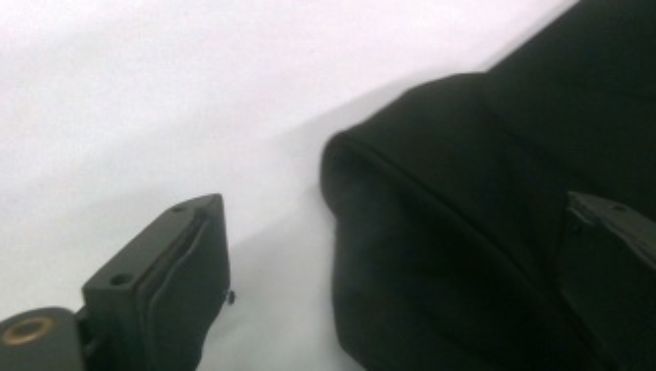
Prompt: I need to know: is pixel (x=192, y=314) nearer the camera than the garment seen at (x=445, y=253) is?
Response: Yes

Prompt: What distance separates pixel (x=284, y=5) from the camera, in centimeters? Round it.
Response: 15 centimeters.

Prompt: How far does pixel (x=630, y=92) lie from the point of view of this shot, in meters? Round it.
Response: It's 0.15 meters away.

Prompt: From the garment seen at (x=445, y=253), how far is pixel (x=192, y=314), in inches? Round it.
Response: Looks like 2 inches.

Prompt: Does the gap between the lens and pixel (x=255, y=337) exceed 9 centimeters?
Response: Yes

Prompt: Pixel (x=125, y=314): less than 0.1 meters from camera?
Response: Yes

